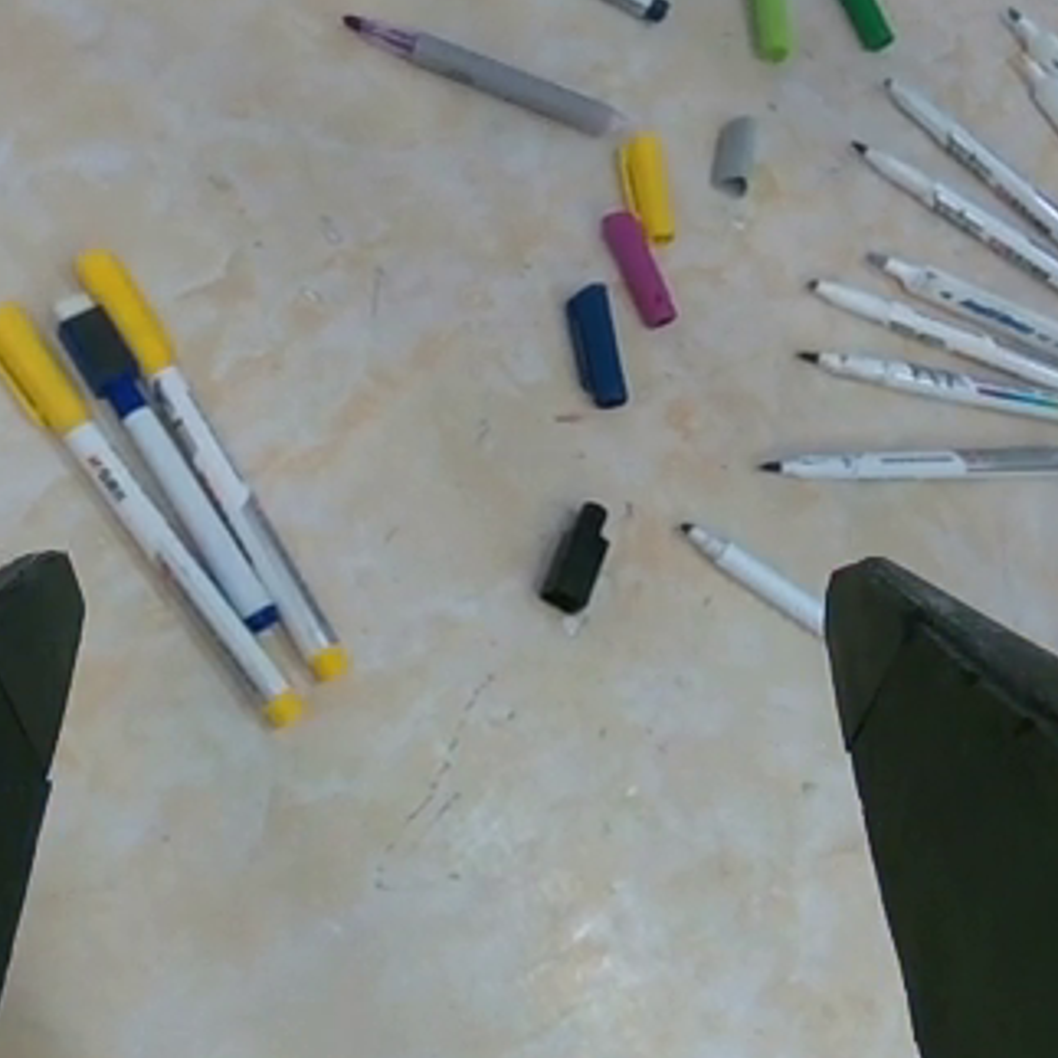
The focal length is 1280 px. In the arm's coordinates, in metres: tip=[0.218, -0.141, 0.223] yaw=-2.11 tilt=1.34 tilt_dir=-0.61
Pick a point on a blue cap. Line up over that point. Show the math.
Blue cap: at (587, 309)
Spot straight below the gripper: (221, 847)
Offset right in the picture: about 0.105 m
Offset up in the picture: about 0.173 m
Picture right, in the arm's axes = (cos(yaw), sin(yaw)) = (cos(-2.11), sin(-2.11)) = (-0.513, -0.858)
Picture up, in the arm's axes = (-sin(yaw), cos(yaw)) = (0.858, -0.513)
Move = offset right * picture right + offset up * picture up = 0.105 * (-0.513, -0.858) + 0.173 * (0.858, -0.513) = (0.095, -0.179) m
Target = tip + move = (0.218, -0.141) + (0.095, -0.179) = (0.313, -0.320) m
Distance to move = sqrt(0.095^2 + (-0.179)^2) = 0.203 m
Lined up before moving (within 0.02 m)? 0.203 >= 0.02, so no
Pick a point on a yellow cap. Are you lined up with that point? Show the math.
Yellow cap: at (14, 345)
Spot straight below the gripper: (221, 847)
Offset right in the picture: about -0.070 m
Offset up in the picture: about 0.127 m
Picture right, in the arm's axes = (cos(yaw), sin(yaw)) = (cos(-2.11), sin(-2.11)) = (-0.513, -0.858)
Picture up, in the arm's axes = (-sin(yaw), cos(yaw)) = (0.858, -0.513)
Move = offset right * picture right + offset up * picture up = -0.070 * (-0.513, -0.858) + 0.127 * (0.858, -0.513) = (0.145, -0.005) m
Target = tip + move = (0.218, -0.141) + (0.145, -0.005) = (0.363, -0.146) m
Distance to move = sqrt(0.145^2 + (-0.005)^2) = 0.145 m
Lined up (within 0.02 m)? 0.145 >= 0.02, so no
